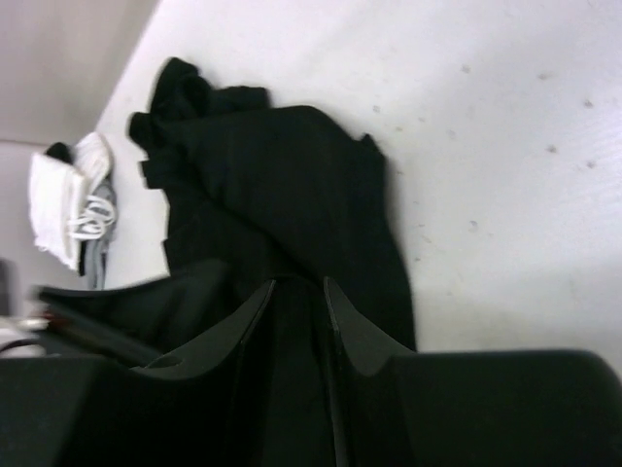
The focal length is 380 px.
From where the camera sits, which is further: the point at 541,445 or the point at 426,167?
the point at 426,167

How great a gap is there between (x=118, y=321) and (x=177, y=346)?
1.68 inches

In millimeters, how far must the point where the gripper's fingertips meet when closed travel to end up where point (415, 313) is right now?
81

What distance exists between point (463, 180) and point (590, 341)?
8.3 cm

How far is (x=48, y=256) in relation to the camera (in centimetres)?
73.1

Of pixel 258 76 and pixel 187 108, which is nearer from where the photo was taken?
pixel 258 76

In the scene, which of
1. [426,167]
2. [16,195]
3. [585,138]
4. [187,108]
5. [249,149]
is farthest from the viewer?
[16,195]

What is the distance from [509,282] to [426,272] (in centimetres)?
4.1

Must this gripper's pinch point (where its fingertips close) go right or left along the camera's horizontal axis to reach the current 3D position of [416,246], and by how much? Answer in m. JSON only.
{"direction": "right", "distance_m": 0.059}

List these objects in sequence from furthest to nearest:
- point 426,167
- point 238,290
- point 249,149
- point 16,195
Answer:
point 16,195 > point 238,290 > point 249,149 > point 426,167

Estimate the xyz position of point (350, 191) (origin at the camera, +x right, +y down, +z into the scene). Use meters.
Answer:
(0.021, -0.026, 0.219)

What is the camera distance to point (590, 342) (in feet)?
0.47

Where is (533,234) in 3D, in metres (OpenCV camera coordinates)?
(0.092, -0.001, 0.158)

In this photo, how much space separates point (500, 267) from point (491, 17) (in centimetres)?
11.0

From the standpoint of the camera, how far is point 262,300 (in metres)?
0.12

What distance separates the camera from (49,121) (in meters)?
0.69

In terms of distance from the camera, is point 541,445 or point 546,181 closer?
point 541,445

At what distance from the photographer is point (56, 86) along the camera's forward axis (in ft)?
1.95

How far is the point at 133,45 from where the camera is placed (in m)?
0.51

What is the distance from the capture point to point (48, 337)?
0.23 metres

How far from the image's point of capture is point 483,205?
173mm

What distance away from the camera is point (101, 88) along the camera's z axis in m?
0.62

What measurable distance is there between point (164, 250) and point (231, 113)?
196 mm

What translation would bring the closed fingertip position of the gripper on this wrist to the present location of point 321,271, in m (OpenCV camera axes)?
(0.010, 0.003, 0.095)

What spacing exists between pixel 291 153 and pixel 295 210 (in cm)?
3.9

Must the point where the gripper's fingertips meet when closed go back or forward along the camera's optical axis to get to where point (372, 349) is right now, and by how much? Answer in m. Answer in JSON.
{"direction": "back", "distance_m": 0.069}

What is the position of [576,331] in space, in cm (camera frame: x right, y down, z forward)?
(10.3, 3.7, 14.8)
